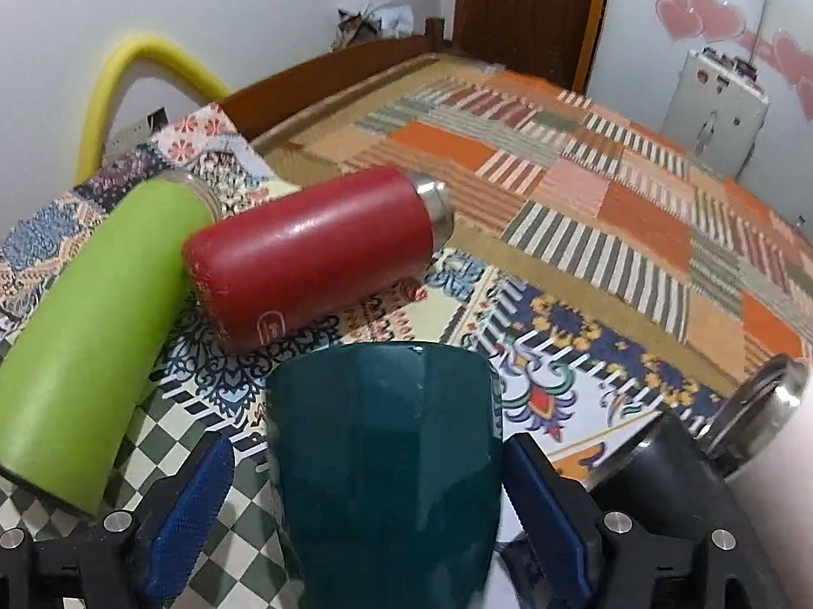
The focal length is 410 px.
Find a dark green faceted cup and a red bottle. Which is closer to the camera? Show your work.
Dark green faceted cup: at (385, 435), depth ≈ 8.8 cm
Red bottle: at (297, 257), depth ≈ 16.1 cm
Comparison: 8.8 < 16.1
Answer: dark green faceted cup
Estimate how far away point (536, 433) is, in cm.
16.5
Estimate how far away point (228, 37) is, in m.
1.033
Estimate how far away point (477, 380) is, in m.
0.099
